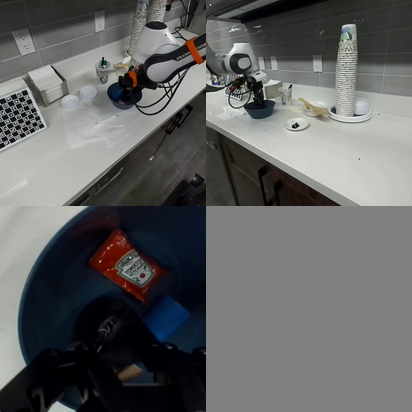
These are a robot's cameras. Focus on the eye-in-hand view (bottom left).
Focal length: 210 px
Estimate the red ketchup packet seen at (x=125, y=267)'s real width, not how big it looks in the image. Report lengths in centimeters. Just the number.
3.1
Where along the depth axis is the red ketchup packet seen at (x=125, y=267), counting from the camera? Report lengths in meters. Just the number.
0.176
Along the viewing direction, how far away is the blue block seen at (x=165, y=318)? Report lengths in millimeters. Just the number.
190
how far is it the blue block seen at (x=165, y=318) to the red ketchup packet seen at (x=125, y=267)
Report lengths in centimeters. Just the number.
6.0
